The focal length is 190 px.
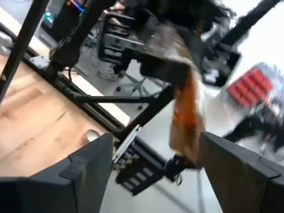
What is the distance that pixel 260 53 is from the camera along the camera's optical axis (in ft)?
12.741

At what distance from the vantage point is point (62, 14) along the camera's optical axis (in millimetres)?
2197

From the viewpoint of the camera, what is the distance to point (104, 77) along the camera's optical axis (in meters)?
2.519

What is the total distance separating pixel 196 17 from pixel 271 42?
444.6 cm

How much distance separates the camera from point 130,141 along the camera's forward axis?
0.685m

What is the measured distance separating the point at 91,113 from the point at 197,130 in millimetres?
609

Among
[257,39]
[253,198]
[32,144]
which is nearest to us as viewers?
[253,198]

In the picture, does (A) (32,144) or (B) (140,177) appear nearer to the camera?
(A) (32,144)

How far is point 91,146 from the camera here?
86 mm

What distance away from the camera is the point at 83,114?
714mm

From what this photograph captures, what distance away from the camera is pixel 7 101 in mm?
533

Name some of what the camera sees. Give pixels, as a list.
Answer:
- pouch [186, 112]

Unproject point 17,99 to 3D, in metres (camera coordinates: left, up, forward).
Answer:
(0.373, 0.020, 0.561)

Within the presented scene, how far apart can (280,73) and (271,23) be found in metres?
0.960

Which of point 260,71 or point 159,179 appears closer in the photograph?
point 159,179

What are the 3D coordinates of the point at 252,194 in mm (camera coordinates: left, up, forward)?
(-37, -29, 64)

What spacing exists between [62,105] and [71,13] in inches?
73.98

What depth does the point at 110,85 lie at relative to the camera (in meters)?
2.488
